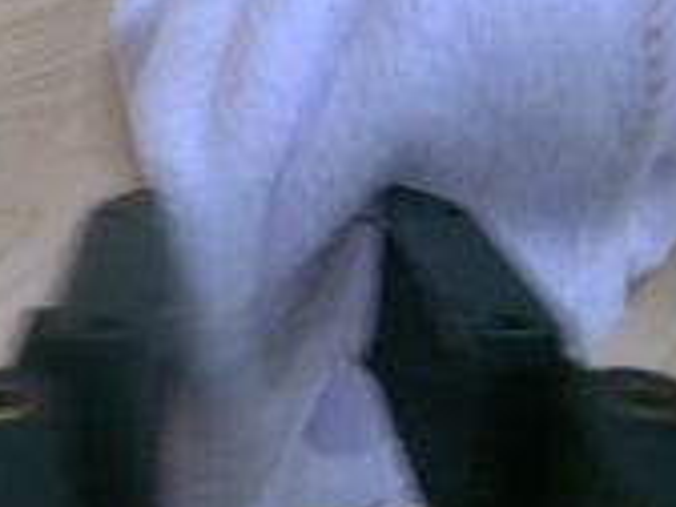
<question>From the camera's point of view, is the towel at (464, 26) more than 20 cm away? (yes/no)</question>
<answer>No</answer>
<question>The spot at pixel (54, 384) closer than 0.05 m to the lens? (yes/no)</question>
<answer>No</answer>
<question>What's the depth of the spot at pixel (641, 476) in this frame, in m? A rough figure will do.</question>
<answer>About 0.07 m</answer>
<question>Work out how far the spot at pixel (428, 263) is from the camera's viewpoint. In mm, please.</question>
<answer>About 91 mm</answer>
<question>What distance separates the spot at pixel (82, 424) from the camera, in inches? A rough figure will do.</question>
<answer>About 3 in</answer>
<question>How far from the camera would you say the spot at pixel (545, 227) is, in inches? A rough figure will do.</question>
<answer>About 5 in</answer>
